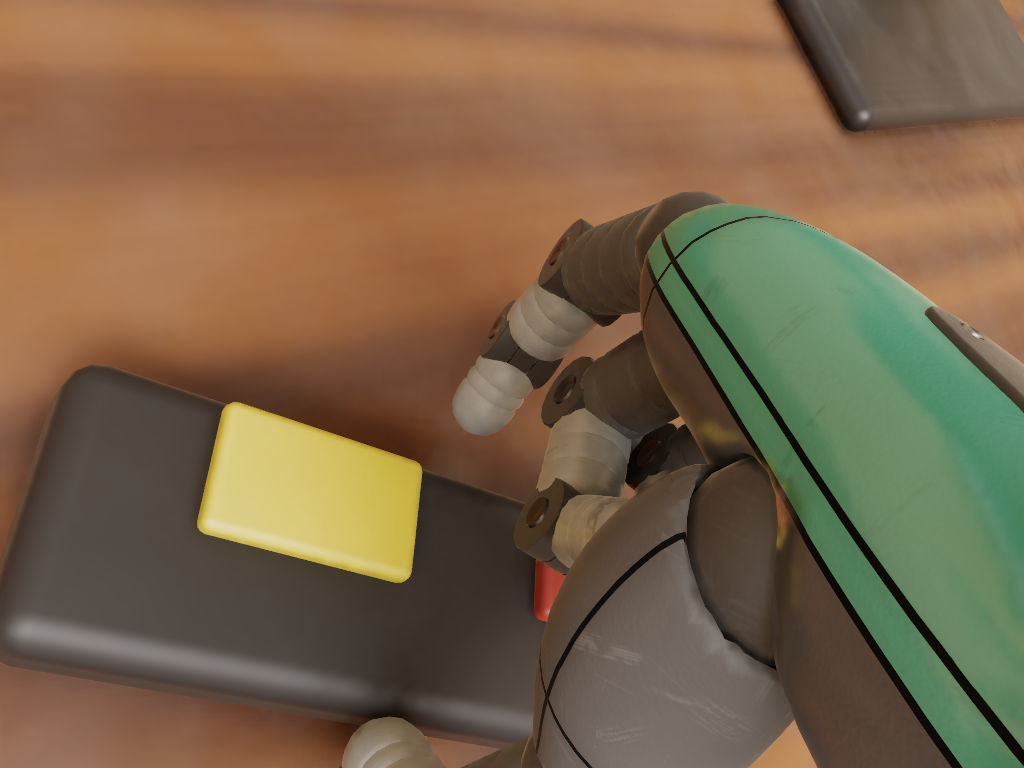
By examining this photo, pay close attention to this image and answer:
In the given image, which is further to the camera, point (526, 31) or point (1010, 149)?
point (1010, 149)

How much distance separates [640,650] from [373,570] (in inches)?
3.15

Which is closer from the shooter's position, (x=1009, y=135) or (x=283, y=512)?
(x=283, y=512)

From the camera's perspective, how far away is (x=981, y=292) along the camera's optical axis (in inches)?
17.13

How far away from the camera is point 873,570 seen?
8.1 centimetres

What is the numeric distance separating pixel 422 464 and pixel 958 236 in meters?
0.335

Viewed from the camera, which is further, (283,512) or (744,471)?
(283,512)

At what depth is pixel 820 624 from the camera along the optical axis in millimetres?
84

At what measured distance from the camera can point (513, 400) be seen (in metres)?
0.206

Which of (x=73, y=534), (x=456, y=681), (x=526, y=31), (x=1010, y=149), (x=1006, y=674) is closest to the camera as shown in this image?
(x=1006, y=674)

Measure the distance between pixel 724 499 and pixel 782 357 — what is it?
0.66 inches

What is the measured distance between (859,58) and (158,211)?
32.8 cm

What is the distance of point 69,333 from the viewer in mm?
177

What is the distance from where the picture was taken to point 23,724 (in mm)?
149

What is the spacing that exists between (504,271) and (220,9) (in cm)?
9.3

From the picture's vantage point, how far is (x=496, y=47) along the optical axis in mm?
287

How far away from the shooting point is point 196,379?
188 mm

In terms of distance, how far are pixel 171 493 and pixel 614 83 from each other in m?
0.218

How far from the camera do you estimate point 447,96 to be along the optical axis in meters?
0.265

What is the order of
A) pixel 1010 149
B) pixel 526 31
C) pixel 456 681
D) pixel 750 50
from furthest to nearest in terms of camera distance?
pixel 1010 149, pixel 750 50, pixel 526 31, pixel 456 681

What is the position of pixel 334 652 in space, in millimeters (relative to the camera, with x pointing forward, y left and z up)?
(165, 31, -46)

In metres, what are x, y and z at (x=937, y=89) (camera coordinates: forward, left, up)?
(0.457, -0.203, 0.141)

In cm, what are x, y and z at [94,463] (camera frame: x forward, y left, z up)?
(15.3, 6.7, -1.3)
